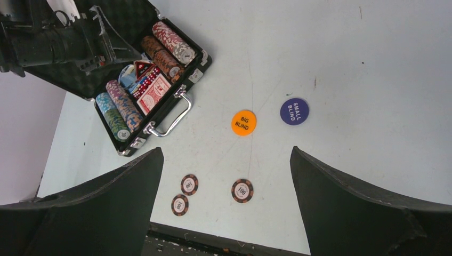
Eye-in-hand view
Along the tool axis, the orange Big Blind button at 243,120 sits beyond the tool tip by 7.9 inches.
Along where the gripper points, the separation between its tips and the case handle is 11.0 inches.
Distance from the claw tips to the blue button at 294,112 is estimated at 10.6 inches.
